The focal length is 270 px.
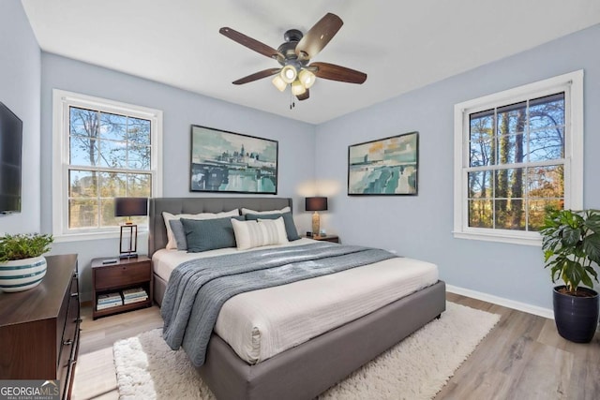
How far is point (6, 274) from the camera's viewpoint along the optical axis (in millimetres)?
1187

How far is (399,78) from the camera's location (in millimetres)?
3316

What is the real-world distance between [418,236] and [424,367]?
2.06 metres

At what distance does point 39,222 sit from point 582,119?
17.4 ft

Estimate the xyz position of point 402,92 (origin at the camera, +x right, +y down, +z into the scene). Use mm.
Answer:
(1451, -1524, 3754)

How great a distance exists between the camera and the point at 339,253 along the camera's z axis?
2.77 metres

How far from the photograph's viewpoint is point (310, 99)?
399cm

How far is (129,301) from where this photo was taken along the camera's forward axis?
278cm

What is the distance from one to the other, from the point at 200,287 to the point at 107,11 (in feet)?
7.62

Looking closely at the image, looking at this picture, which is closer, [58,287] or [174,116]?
[58,287]

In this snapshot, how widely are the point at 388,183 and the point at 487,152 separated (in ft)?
4.18

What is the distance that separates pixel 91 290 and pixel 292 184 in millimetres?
3208

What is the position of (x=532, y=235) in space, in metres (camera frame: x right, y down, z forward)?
(2.40, 0.37, 2.73)

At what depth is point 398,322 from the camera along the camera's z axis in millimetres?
2074

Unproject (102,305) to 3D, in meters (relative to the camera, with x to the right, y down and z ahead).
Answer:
(-1.96, 1.05, 2.63)

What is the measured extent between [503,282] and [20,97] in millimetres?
4805

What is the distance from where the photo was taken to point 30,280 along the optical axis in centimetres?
125

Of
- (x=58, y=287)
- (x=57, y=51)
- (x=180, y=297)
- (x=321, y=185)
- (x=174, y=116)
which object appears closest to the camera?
(x=58, y=287)

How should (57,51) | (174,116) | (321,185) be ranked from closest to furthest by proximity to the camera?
1. (57,51)
2. (174,116)
3. (321,185)

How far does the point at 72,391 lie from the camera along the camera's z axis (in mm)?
1651

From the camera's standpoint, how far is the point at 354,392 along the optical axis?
1644mm

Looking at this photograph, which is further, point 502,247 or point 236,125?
point 236,125

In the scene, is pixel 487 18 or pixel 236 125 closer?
pixel 487 18
